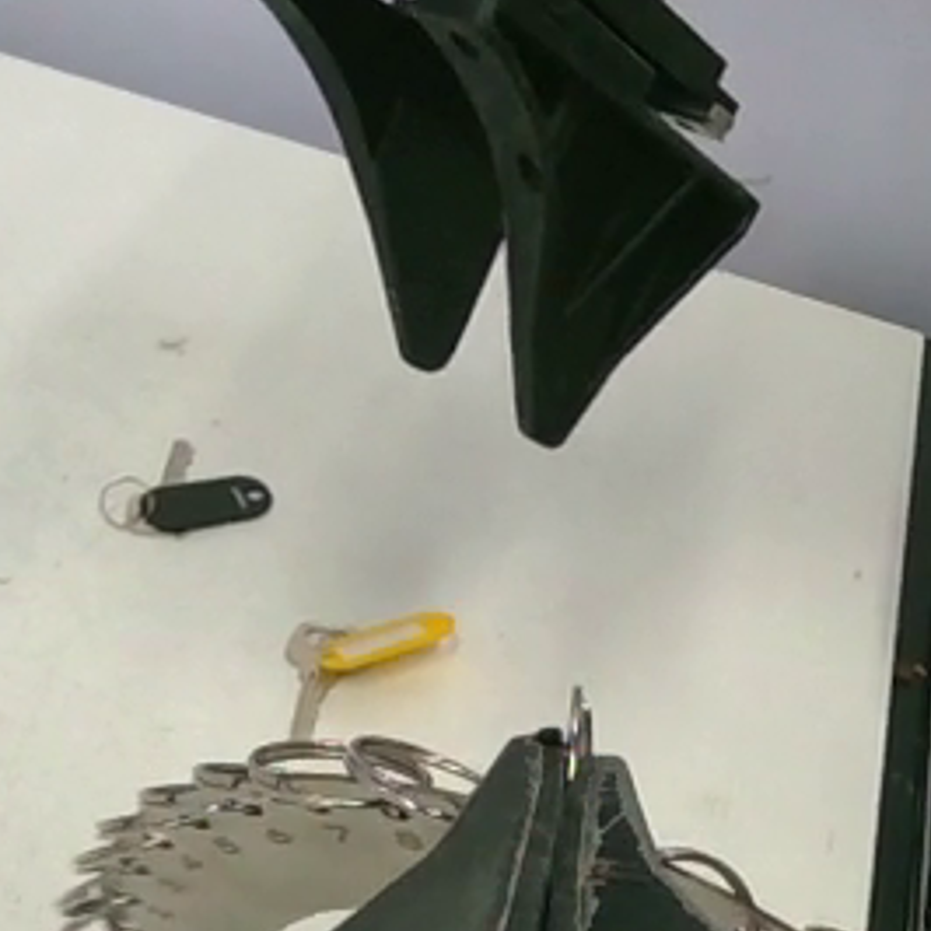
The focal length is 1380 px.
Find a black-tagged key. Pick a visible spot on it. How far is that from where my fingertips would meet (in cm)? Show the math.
Where the fingertips would meet: pixel (569, 780), depth ≈ 14.9 cm
Black-tagged key: pixel (176, 509), depth ≈ 50.0 cm
Forward = object depth - fingertip depth = 50.0 - 14.9 = 35.1 cm
Right of the fingertips ≈ -15.5 cm
Down from the fingertips ≈ -5.8 cm
Distance = √(forward² + right² + down²) = √(35.1² + (-15.5)² + (-5.8)²) = 38.8 cm
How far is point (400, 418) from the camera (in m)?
0.566
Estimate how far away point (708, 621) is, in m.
0.526
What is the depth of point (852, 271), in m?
0.737
